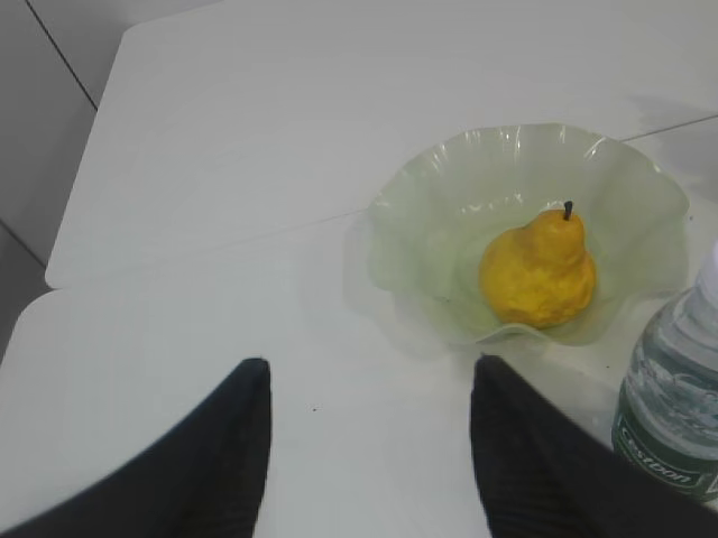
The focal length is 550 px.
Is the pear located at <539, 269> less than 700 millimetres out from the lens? yes
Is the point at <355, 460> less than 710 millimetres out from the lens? yes
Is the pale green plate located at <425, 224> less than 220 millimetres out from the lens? no
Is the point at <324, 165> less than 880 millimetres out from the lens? yes
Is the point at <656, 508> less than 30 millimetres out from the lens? no
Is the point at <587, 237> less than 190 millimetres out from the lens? no
